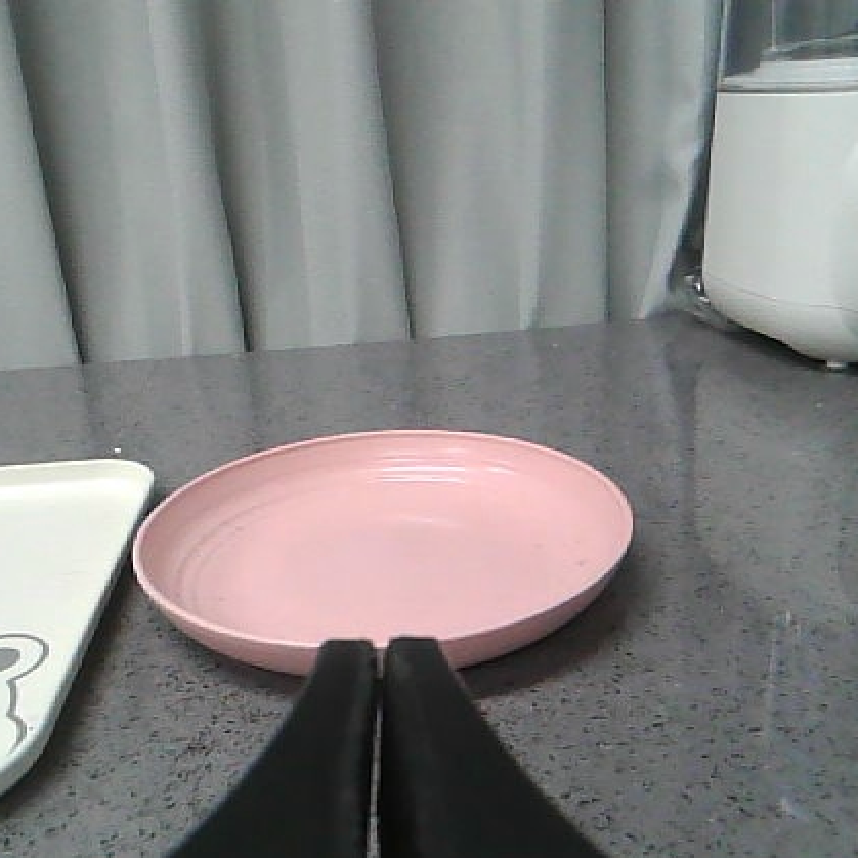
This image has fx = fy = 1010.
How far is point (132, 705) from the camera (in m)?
0.35
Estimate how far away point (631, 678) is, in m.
0.35
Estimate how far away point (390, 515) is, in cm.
46.3
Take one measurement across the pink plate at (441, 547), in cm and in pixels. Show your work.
Physical span ≈ 18.9 cm
Opposite edges: (133, 562), (628, 538)
Apparent span = √((628 - 133)² + (562 - 538)²) = 496 px
